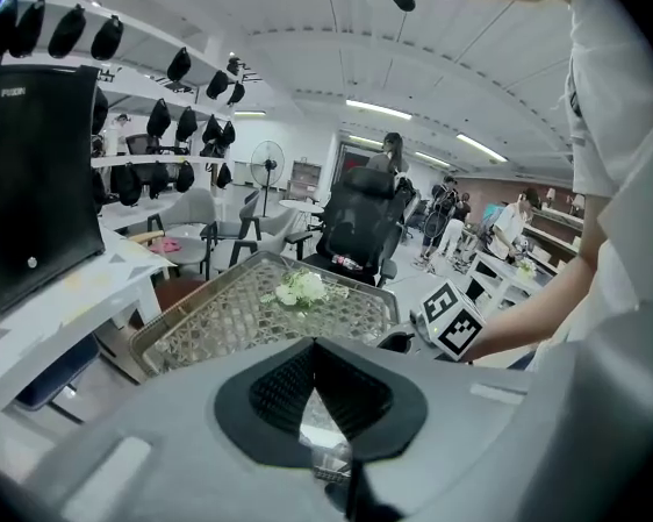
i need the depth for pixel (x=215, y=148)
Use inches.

Depth: 50.4 in.

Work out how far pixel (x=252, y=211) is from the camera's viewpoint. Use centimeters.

127.9 cm, roughly.

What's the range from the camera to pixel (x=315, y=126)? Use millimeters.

4160 mm or so.

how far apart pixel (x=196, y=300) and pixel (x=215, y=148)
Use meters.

1.609 m

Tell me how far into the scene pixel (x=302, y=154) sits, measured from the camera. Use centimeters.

About 454.1 cm from the camera.

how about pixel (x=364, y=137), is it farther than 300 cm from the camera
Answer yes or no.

yes

